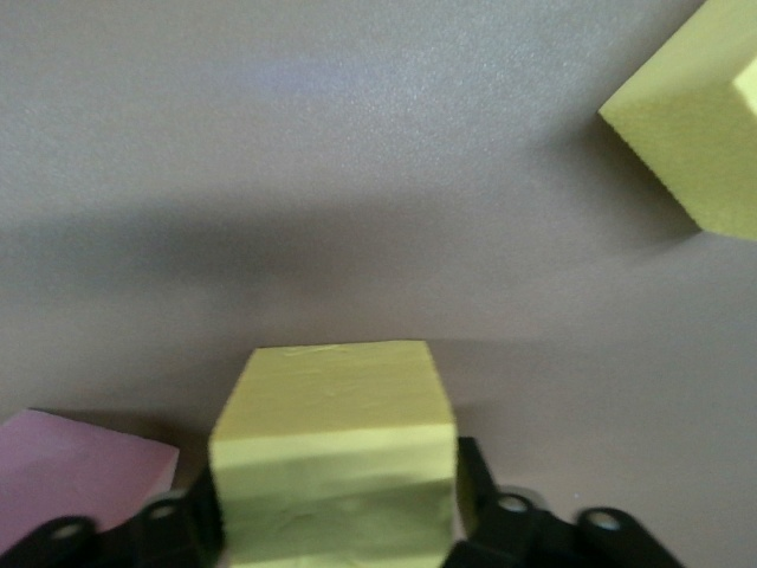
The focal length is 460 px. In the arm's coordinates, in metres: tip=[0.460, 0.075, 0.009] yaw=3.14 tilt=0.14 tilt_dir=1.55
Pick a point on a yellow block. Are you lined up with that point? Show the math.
Yellow block: pixel (335, 456)
Where the gripper would land: (351, 452)
Error right in the image ≈ -0.001 m
Error up in the image ≈ 0.030 m
Image right, in the arm's axes = (cos(yaw), sin(yaw)) = (cos(3.14), sin(3.14)) = (-1.000, 0.002)
Image up, in the arm's axes = (-sin(yaw), cos(yaw)) = (-0.002, -1.000)
Move = error right × image right + error up × image up = -0.001 × (-1.000, 0.002) + 0.030 × (-0.002, -1.000) = (0.001, -0.030) m
Goal = tip + move = (0.460, 0.075) + (0.001, -0.030) = (0.461, 0.045) m
Length of the move = √(0.001² + (-0.030)²) = 0.030 m
Lined up (within 0.02 m)? 0.030 ≥ 0.02, so no
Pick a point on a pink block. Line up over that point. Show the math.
Pink block: pixel (77, 485)
Where the gripper would land: (351, 452)
Error right in the image ≈ -0.090 m
Error up in the image ≈ -0.001 m
Image right, in the arm's axes = (cos(yaw), sin(yaw)) = (cos(3.14), sin(3.14)) = (-1.000, 0.002)
Image up, in the arm's axes = (-sin(yaw), cos(yaw)) = (-0.002, -1.000)
Move = error right × image right + error up × image up = -0.090 × (-1.000, 0.002) + (-0.001) × (-0.002, -1.000) = (0.090, 0.001) m
Goal = tip + move = (0.460, 0.075) + (0.090, 0.001) = (0.550, 0.076) m
Length of the move = √(0.090² + 0.001²) = 0.090 m
Lined up before the move (within 0.02 m)? 0.090 ≥ 0.02, so no
